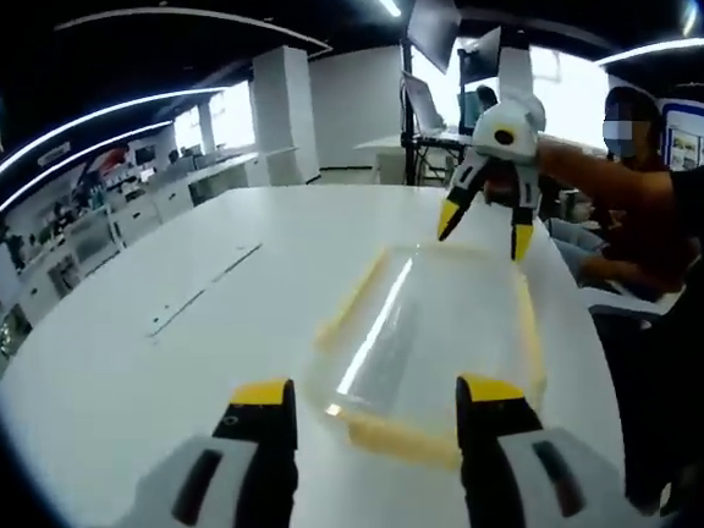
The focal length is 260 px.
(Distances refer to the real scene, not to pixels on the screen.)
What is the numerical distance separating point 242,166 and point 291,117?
5.689 feet

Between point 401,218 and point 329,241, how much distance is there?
6.67 inches

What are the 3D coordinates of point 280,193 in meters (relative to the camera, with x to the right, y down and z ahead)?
(-0.252, -0.243, 0.853)

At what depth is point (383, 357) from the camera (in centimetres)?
23.9

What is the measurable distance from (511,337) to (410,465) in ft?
0.56

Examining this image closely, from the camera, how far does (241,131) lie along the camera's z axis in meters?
4.56

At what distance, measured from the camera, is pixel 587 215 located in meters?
1.15

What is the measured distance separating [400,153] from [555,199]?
56.07 inches

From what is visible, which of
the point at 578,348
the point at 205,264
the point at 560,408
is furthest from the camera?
the point at 205,264

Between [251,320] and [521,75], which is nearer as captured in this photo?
[251,320]

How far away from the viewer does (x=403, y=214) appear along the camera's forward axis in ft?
1.83

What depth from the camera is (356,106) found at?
4.27m

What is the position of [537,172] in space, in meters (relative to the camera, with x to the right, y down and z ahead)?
(0.217, -0.108, 0.232)

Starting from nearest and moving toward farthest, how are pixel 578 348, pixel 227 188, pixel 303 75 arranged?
1. pixel 578 348
2. pixel 227 188
3. pixel 303 75

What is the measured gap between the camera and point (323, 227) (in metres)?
0.53

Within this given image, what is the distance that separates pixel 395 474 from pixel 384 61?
5.32 metres

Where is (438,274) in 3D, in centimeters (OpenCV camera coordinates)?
(12.1, 1.5, 34.7)

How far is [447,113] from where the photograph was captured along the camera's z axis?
3.65m

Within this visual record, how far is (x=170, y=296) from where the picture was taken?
14.25 inches

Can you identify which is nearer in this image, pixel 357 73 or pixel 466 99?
pixel 466 99

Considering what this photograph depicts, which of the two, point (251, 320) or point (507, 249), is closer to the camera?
point (251, 320)

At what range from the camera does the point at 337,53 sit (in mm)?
3811

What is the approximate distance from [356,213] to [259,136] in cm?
443.8
